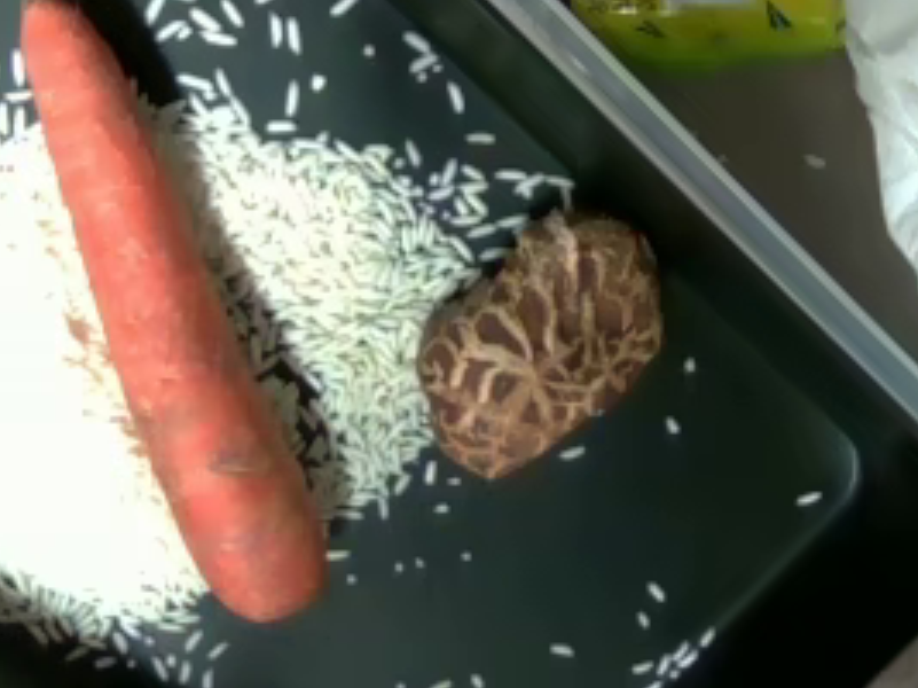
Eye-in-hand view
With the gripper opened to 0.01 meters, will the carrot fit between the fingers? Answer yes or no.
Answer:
No.
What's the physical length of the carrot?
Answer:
About 0.133 meters.
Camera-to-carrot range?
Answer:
About 0.229 meters.
